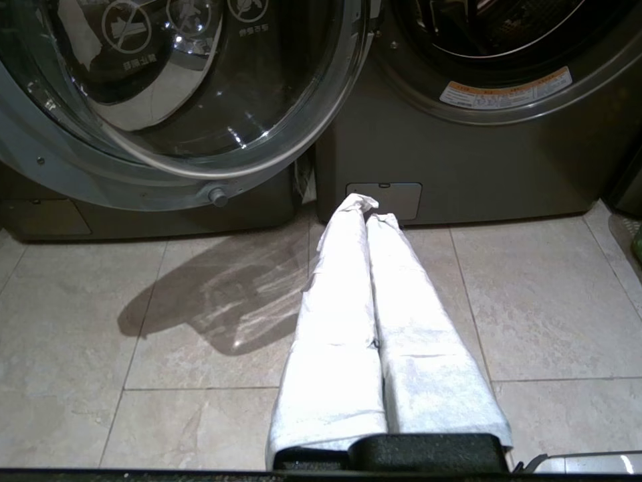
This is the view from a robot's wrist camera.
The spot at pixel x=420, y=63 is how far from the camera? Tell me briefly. Roughly 76.6 centimetres from the viewpoint.
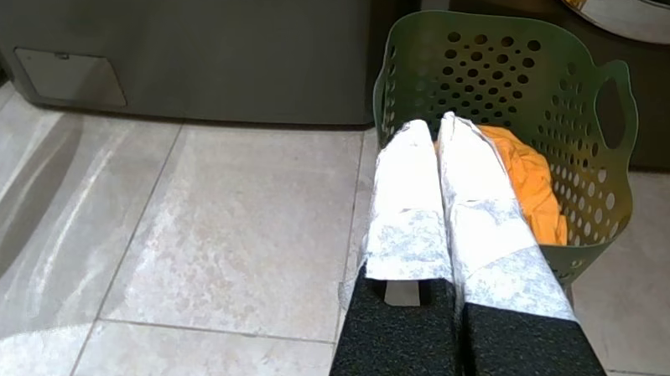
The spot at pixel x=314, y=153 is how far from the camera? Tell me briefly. Roughly 100.0 centimetres from the viewpoint.
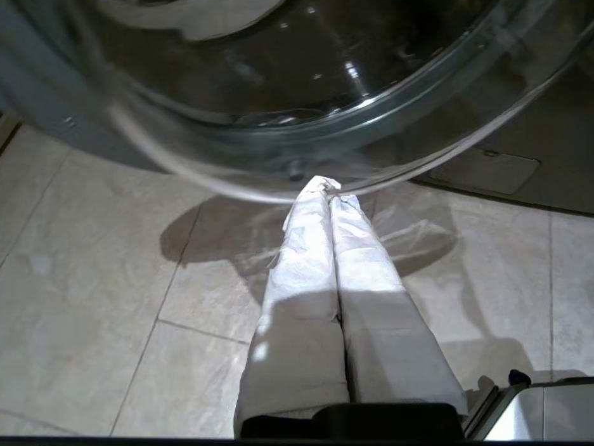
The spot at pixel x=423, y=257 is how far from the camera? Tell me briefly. Roughly 82.6 centimetres from the viewpoint.
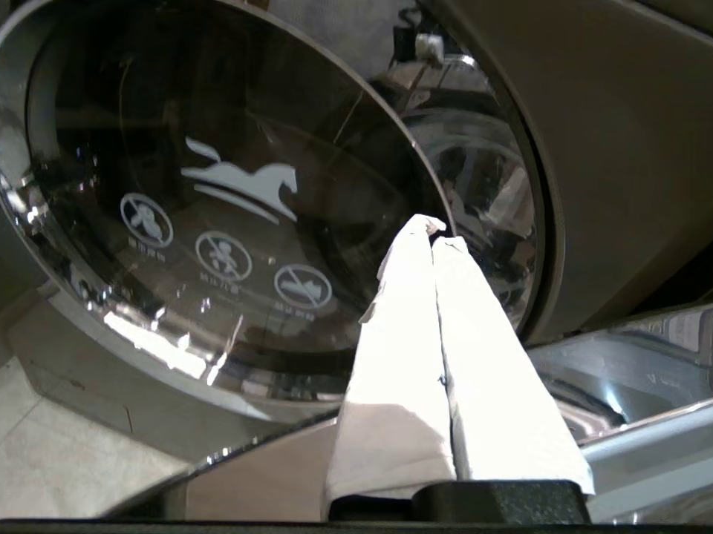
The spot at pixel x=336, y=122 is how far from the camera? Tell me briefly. Roughly 30.2 centimetres from the viewpoint.
